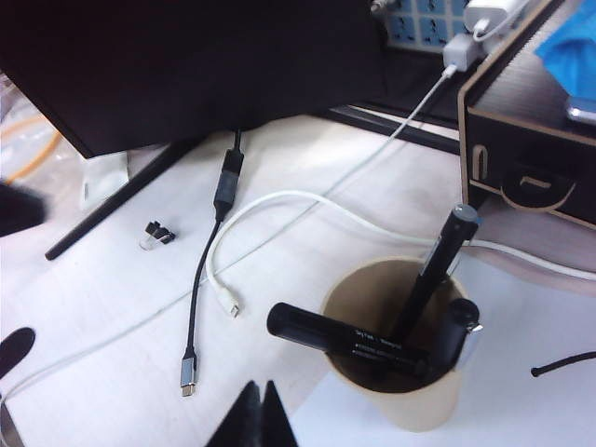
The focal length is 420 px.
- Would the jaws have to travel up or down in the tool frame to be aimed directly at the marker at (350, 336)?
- Move down.
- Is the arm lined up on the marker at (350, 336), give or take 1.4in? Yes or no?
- No.
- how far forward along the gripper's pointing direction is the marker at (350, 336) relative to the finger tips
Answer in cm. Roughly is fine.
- It's 8cm.
